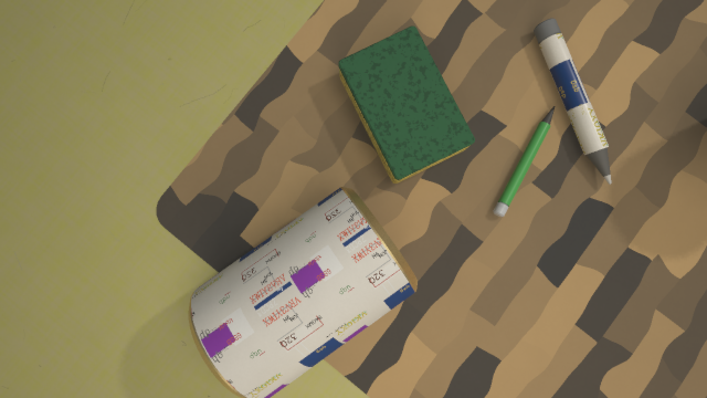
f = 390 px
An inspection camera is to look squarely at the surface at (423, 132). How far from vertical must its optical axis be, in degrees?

0°

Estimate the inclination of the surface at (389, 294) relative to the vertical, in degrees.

45°

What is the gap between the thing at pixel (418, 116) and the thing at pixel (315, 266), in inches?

1 inch

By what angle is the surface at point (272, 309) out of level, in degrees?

5°

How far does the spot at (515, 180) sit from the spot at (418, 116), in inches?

3 inches

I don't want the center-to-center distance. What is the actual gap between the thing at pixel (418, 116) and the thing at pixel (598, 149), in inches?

3 inches

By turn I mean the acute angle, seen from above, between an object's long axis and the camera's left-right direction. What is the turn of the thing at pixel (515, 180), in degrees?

61°

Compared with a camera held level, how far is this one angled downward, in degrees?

85°

